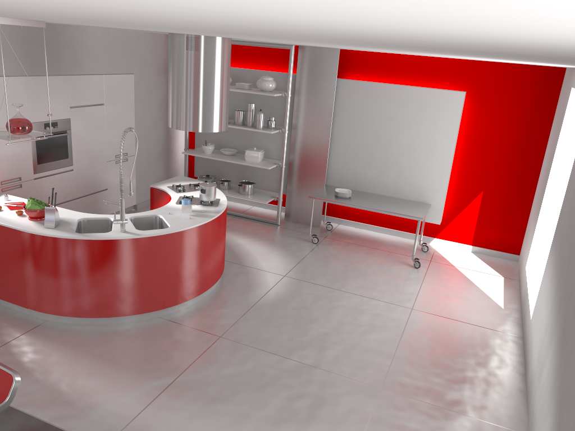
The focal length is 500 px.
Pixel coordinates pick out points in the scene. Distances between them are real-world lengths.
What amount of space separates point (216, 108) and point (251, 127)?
1.97 metres

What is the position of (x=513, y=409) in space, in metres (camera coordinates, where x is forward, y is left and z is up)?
(3.93, -1.78, -1.53)

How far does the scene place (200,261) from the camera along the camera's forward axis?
4.95m

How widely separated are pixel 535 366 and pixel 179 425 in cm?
280

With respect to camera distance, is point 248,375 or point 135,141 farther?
point 135,141

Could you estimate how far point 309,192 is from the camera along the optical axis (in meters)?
7.49

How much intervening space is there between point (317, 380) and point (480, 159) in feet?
13.7

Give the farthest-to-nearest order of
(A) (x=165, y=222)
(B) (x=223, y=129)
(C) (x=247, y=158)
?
1. (C) (x=247, y=158)
2. (B) (x=223, y=129)
3. (A) (x=165, y=222)

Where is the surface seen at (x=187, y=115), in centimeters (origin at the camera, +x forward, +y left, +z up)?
(511, 102, 103)

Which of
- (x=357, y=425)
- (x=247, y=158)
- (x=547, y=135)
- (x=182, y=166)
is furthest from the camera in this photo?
(x=182, y=166)

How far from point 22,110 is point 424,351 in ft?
16.1

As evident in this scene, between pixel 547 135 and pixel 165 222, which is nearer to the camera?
pixel 165 222

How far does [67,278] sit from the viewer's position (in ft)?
14.4

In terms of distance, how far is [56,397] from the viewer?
11.9 ft

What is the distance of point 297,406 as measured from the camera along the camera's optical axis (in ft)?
12.3

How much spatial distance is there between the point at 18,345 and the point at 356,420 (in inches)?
112

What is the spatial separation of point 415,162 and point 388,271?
5.33 ft

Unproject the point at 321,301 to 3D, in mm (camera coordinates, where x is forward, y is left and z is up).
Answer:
(5361, -366, -928)

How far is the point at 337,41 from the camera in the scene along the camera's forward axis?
230 centimetres

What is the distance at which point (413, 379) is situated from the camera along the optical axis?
13.7 ft

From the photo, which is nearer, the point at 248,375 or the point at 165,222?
the point at 248,375

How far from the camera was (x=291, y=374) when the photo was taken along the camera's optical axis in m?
4.13

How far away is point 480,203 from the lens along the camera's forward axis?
693cm
